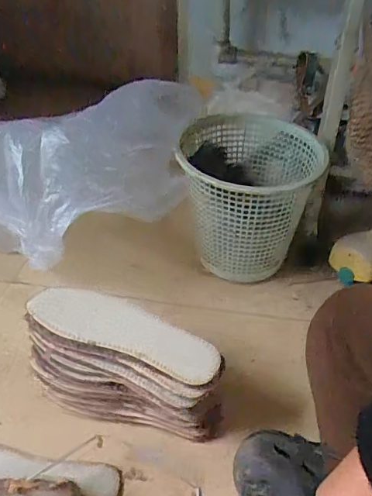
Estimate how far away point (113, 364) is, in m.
0.52
